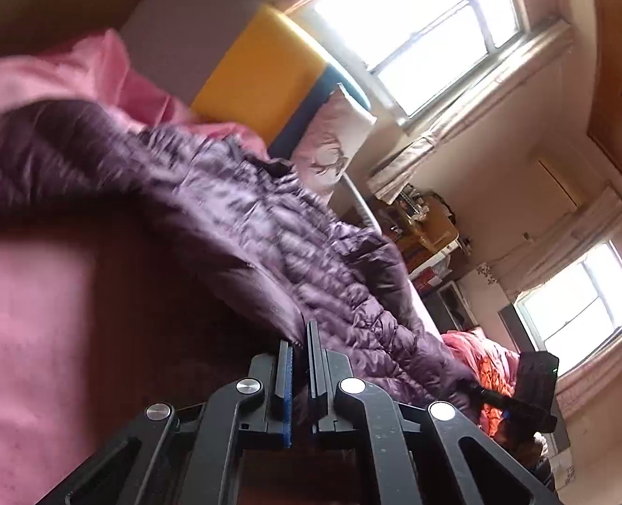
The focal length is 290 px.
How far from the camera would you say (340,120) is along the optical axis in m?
1.097

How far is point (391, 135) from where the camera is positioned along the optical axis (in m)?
1.774

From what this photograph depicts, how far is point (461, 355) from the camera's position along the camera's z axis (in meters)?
1.091

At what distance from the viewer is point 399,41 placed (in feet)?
4.317

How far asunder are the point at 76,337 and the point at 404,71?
195.0 cm

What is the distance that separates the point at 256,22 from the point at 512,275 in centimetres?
320.0

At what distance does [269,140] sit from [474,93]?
145.3cm

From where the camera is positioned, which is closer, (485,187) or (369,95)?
(369,95)

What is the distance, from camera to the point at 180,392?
191mm

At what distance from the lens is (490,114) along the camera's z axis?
1.764 m

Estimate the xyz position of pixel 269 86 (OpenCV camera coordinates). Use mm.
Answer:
(-154, -633, 961)

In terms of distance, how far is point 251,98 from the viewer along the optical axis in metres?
0.961

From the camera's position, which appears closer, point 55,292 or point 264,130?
point 55,292

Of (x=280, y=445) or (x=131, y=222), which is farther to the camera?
(x=131, y=222)

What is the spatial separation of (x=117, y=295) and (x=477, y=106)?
2063 millimetres

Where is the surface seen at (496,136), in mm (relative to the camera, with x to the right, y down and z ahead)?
(1604, -1002, 1968)

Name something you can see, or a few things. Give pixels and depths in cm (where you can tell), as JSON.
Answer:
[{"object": "pillow", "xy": [333, 143], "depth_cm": 114.2}, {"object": "purple quilted puffer jacket", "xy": [216, 209]}]

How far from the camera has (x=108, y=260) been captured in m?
0.219
